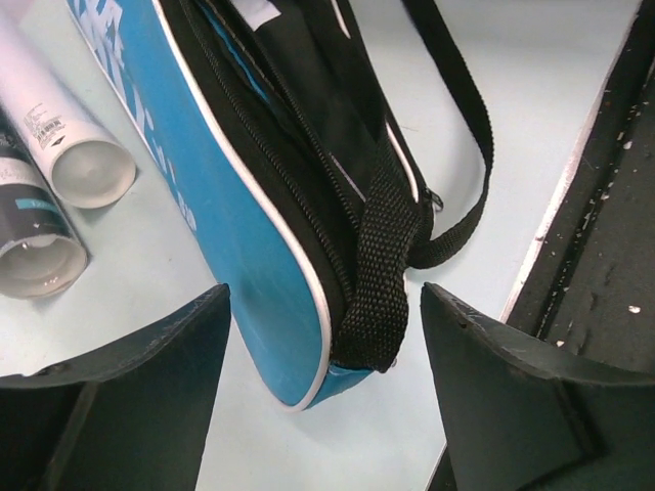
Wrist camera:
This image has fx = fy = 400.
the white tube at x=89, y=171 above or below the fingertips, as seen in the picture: Above.
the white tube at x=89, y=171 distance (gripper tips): 28.0 cm.
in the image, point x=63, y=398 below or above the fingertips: Below.
